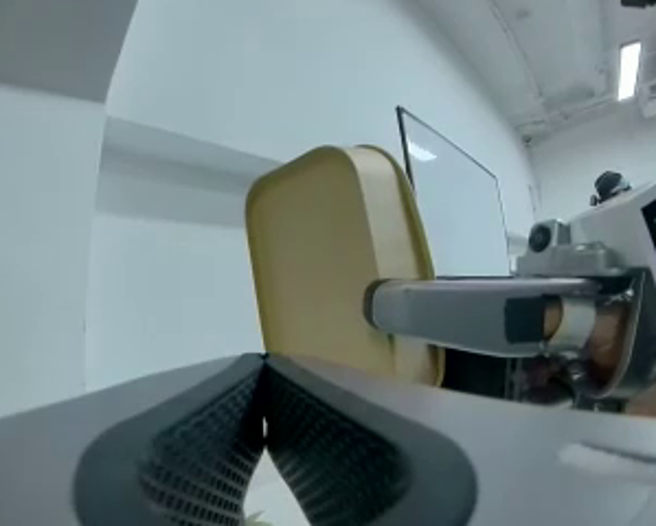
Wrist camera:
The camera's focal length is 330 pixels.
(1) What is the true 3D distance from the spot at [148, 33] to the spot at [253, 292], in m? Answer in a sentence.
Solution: The real-world distance between the spot at [148, 33] and the spot at [253, 292] is approximately 0.698 metres.
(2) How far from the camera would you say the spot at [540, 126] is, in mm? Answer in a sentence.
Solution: The spot at [540, 126] sits 4104 millimetres from the camera.
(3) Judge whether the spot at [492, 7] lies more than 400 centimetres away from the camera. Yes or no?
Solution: no
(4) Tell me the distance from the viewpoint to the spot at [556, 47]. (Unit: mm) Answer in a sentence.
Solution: The spot at [556, 47] has a depth from the camera of 2545 millimetres.
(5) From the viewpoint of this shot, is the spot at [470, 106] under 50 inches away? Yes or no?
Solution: no
